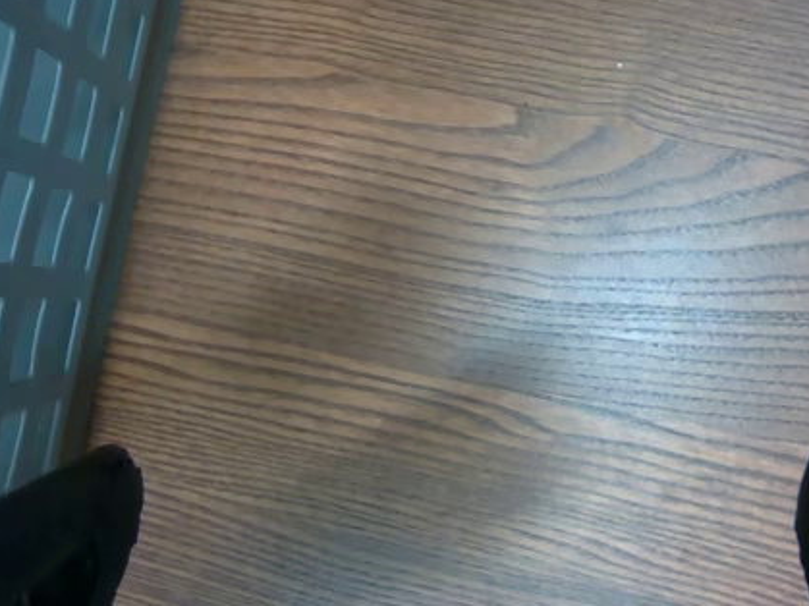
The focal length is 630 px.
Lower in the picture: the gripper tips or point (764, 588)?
point (764, 588)
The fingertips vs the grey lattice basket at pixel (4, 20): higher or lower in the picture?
lower
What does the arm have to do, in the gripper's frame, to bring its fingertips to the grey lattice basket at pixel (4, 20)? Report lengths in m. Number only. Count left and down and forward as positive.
[0.119, -0.057, 0.102]
